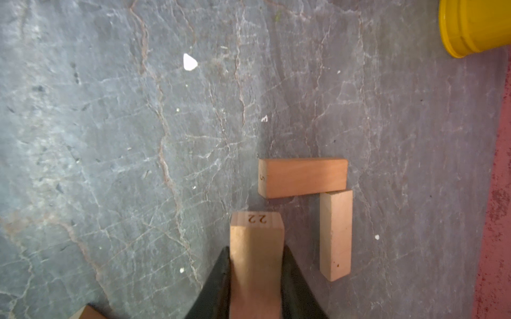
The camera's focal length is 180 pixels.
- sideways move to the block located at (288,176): right: 2.5 cm
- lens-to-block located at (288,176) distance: 13.1 cm
